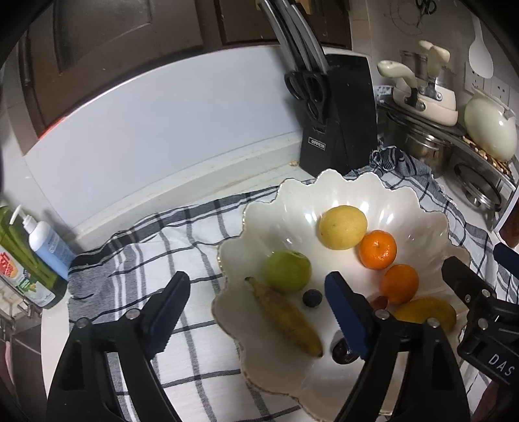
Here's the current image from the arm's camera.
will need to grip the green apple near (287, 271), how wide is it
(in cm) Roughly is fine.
Around 5 cm.
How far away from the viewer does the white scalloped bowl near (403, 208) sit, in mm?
Around 221 mm.
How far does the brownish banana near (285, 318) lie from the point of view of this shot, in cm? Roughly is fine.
Around 17 cm.
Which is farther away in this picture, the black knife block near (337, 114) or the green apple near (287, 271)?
The black knife block.
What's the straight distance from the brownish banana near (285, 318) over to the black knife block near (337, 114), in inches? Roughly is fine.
Around 11 in.
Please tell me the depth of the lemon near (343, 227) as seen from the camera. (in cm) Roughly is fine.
Around 21 cm.
